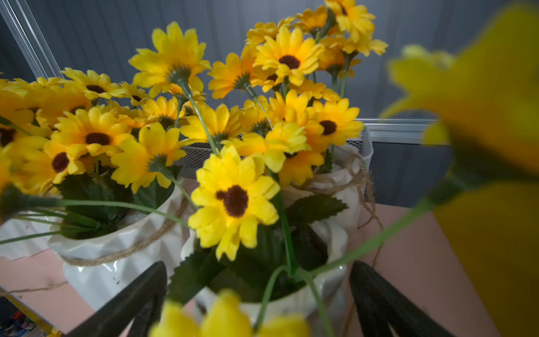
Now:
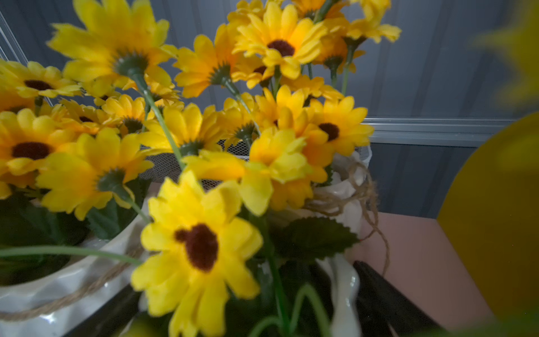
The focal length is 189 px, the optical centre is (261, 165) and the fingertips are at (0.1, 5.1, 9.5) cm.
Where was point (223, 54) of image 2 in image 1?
[245, 66]
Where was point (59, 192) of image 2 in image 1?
[123, 169]
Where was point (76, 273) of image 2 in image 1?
[131, 232]
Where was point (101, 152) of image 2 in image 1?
[153, 140]
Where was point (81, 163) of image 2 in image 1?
[141, 147]
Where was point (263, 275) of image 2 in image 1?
[274, 236]
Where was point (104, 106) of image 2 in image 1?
[144, 106]
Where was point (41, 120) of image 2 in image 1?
[106, 116]
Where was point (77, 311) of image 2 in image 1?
[130, 263]
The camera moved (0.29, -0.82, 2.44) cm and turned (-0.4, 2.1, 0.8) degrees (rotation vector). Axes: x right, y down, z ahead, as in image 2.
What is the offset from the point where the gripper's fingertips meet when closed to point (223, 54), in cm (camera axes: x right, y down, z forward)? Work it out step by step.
Same point in image 1: (245, 66)
Lens distortion: small, but non-square pixels can throw off triangulation
Depth ≈ 9.5 cm
Right of the camera ≈ -1.9 cm
Down from the camera ≈ -5.2 cm
Offset = (right, down, depth) - fingertips = (-1.9, -5.2, 9.5) - (0.1, 5.1, 9.5) = (-2.0, -10.3, 0.0) cm
Between the fingers? no
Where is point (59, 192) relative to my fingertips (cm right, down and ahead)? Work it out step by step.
Same point in image 1: (123, 169)
Lens distortion: small
Without the rotation = (123, 169) rotated by (0.4, -2.1, -0.8) degrees = (112, 170)
Shift in x = 112 - 59 = 53 px
Pixels from centre = 112 - 261 = -149 px
Depth = (focal length * move right - pixels from centre * move ahead) / shift = (189 * 0.29 - (-149) * 2.44) / 53 = (54.81 - (-363.56)) / 53 = 418.37 / 53 = 7.9 cm
Right of the camera = (x - centre x) * depth / focal length = (59 - 261) * 7.9 / 189 = -8.4 cm
Down from the camera = (y - centre y) * depth / focal length = (192 - 165) * 7.9 / 189 = 1.1 cm
Offset = (right, down, depth) - fingertips = (-8.4, 1.1, 7.9) - (0.1, 5.1, 9.5) = (-8.5, -4.0, -1.6) cm
Between the fingers? no
